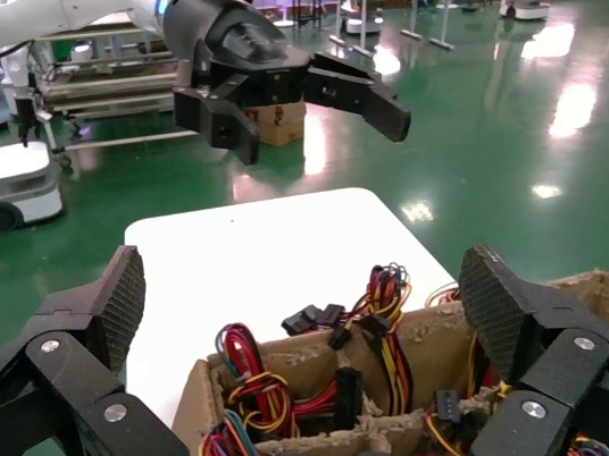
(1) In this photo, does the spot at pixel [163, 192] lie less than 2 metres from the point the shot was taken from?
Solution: no
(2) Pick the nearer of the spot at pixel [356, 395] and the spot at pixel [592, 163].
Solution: the spot at pixel [356, 395]
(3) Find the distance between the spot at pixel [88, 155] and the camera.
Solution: 2.87 metres
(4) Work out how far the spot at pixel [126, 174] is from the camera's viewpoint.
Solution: 2.67 metres
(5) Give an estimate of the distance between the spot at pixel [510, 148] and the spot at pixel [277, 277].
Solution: 2.49 metres
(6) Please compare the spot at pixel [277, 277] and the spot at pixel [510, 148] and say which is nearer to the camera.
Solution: the spot at pixel [277, 277]
